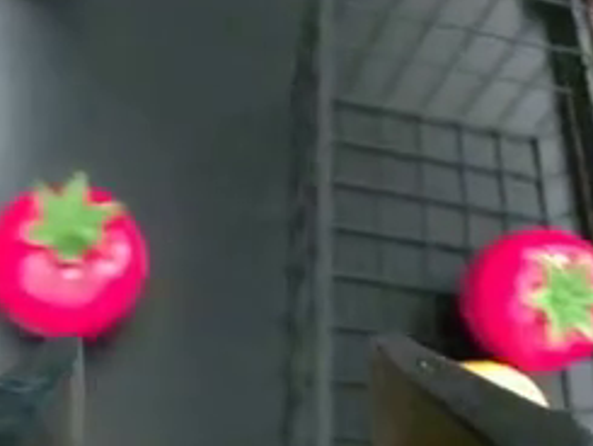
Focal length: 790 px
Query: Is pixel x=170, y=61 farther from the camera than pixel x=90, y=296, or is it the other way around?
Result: Pixel x=170, y=61
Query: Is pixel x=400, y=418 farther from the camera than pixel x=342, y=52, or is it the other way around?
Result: Pixel x=342, y=52
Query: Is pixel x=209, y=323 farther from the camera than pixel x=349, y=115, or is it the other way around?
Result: Pixel x=349, y=115
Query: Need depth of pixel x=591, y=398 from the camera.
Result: 0.444m
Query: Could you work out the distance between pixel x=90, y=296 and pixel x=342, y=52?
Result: 0.250m
